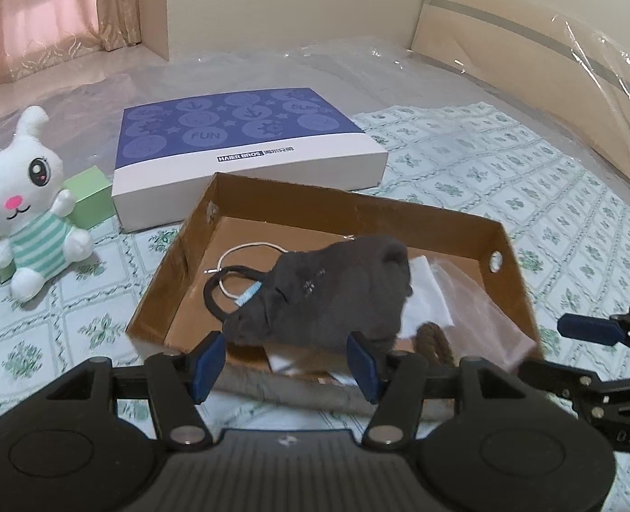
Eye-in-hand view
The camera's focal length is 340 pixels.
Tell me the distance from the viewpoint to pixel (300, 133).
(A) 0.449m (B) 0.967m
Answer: A
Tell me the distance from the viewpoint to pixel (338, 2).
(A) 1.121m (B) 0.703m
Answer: A
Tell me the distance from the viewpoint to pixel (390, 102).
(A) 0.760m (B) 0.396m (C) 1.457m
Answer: A
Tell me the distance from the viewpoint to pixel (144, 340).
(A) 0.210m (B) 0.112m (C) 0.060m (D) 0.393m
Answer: A
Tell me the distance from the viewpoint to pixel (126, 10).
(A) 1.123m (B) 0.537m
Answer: A
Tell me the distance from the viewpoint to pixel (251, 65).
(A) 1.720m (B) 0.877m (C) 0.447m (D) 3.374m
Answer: B
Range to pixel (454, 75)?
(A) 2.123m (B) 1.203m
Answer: B
